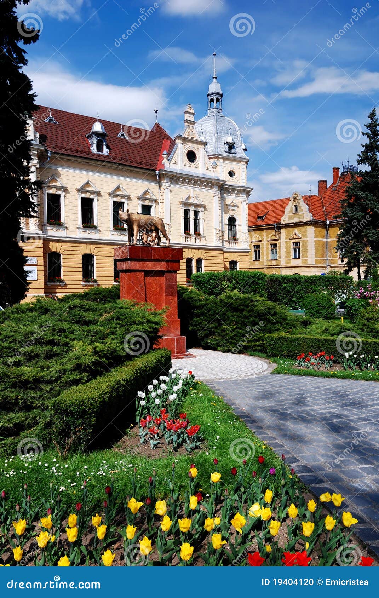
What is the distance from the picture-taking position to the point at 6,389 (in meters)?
5.59

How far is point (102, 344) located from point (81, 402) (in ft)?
6.70

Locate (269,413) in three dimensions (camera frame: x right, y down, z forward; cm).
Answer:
(145, 207, 730)

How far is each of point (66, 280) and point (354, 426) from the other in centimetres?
2422

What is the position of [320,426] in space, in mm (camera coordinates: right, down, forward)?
(2140, 2073, 6570)

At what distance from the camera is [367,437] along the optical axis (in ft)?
19.9

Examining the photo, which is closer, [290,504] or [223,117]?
[290,504]

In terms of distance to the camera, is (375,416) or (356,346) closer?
(375,416)

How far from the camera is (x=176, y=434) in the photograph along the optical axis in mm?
5488

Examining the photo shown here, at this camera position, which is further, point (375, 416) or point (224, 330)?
point (224, 330)

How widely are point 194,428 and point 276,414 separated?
2.37 m

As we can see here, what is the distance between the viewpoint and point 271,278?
94.8 feet

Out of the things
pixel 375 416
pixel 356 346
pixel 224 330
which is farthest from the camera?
pixel 224 330

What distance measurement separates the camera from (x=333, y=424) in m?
6.62

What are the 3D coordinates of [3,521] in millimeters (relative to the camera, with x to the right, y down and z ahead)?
(-1712, 2042, 3701)

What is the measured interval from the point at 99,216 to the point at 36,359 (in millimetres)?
24733

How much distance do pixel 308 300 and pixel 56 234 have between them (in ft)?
56.1

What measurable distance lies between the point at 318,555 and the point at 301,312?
24881 millimetres

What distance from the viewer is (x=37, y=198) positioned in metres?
26.6

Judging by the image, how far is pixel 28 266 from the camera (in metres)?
25.8

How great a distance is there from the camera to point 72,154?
27938mm

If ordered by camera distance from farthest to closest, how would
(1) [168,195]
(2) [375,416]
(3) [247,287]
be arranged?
1. (1) [168,195]
2. (3) [247,287]
3. (2) [375,416]

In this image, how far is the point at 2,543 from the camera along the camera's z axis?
348 centimetres
